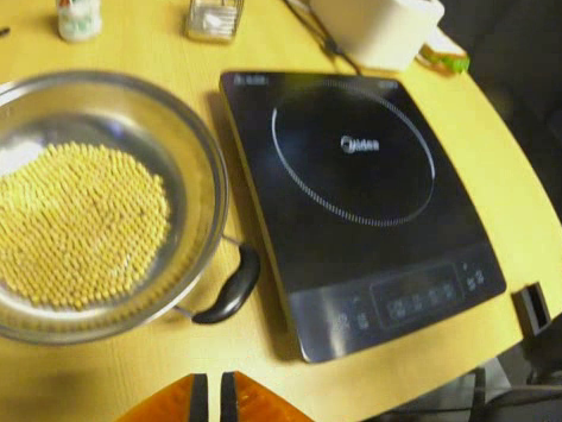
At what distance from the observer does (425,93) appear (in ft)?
1.90

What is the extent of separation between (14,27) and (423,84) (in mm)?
678

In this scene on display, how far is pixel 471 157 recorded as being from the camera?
0.53 meters

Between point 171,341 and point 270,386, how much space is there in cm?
9.7

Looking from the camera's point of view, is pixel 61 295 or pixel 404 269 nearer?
pixel 61 295

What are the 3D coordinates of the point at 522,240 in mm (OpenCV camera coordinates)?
(362, 51, 482)

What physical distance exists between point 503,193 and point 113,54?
61.4cm

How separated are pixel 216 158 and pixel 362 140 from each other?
173 mm

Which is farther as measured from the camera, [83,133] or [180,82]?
[180,82]

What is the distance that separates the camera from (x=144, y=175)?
33.7cm

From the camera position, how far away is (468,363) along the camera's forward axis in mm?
364

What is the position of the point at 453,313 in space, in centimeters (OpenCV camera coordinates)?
(17.4, 11.2, 33.8)

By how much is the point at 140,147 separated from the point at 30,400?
11.17 inches

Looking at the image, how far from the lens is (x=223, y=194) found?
30.1 centimetres

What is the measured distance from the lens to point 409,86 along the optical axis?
0.57m

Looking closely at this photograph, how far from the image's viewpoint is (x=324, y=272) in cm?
31.6

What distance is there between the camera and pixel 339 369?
322 millimetres

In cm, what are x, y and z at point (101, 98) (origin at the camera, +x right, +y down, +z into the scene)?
(-16.6, -12.2, 31.5)

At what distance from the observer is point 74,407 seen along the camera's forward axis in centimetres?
23.6

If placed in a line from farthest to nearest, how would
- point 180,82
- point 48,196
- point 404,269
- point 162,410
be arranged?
point 180,82
point 404,269
point 48,196
point 162,410

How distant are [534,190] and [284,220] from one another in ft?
1.64

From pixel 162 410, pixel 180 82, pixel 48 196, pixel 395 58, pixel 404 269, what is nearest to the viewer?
pixel 162 410
